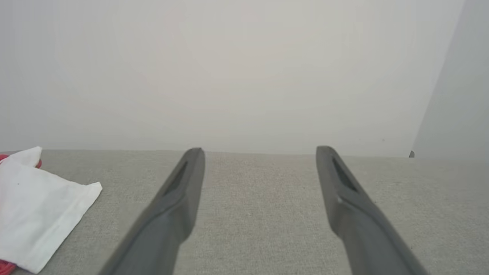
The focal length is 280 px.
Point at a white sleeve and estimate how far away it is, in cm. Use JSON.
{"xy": [28, 224], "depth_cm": 26.6}
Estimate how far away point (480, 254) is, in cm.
27.1
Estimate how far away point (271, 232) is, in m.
0.276
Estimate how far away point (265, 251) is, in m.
0.256
